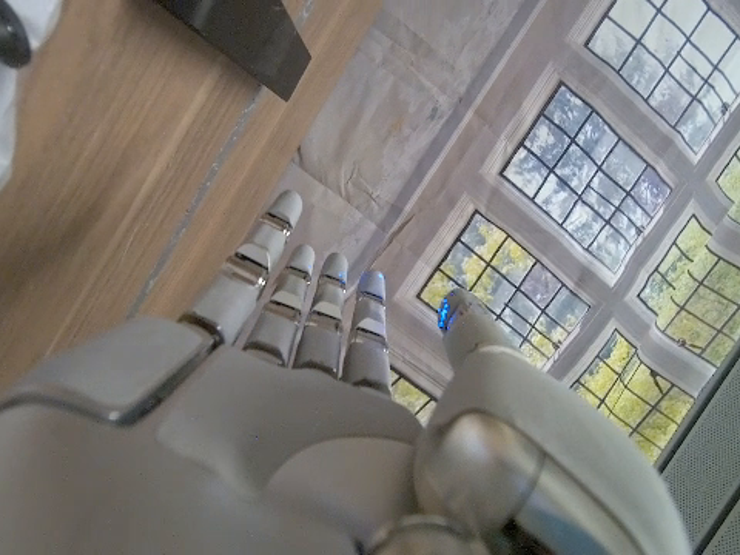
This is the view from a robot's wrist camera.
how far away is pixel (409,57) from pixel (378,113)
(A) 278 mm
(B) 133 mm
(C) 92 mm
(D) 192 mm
(C) 92 mm
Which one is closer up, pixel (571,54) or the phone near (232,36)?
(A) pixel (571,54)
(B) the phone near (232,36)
(B) the phone near (232,36)
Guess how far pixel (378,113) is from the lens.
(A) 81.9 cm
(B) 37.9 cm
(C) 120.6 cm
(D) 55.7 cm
(D) 55.7 cm
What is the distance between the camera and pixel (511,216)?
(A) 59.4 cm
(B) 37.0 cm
(A) 59.4 cm
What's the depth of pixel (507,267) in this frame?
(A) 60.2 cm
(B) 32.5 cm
(A) 60.2 cm
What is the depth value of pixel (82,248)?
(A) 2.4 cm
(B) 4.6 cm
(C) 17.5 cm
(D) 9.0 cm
(C) 17.5 cm
